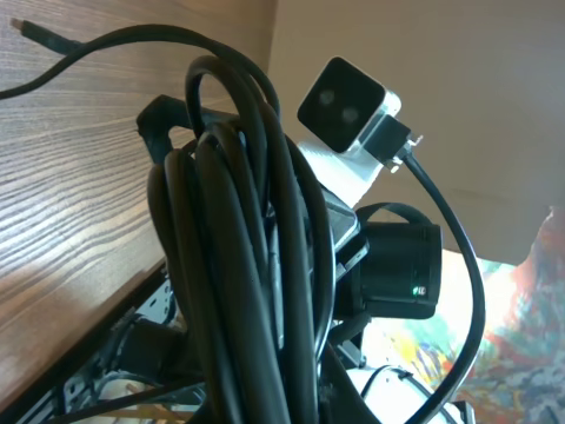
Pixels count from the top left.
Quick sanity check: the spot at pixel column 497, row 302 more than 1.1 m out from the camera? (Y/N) Y
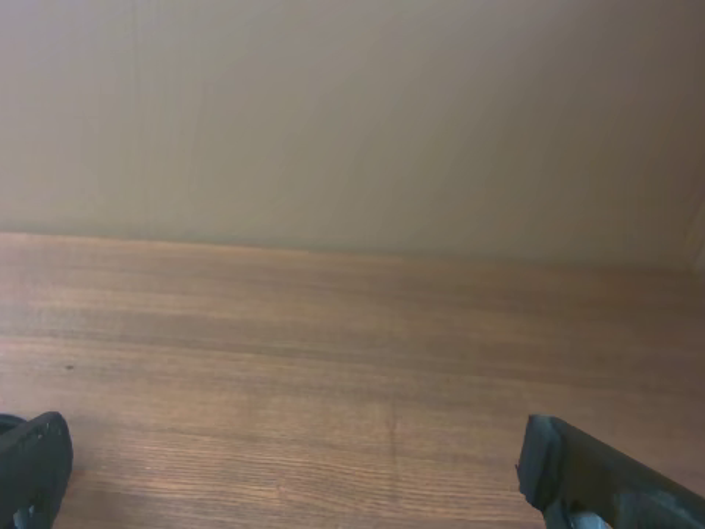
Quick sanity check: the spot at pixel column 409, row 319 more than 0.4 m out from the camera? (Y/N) Y
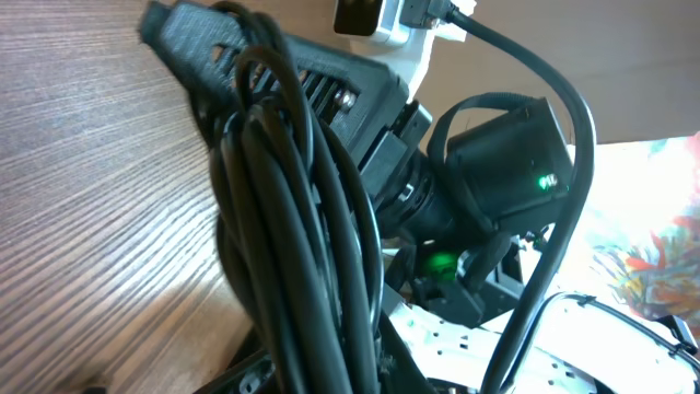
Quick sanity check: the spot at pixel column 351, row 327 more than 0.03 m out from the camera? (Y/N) Y
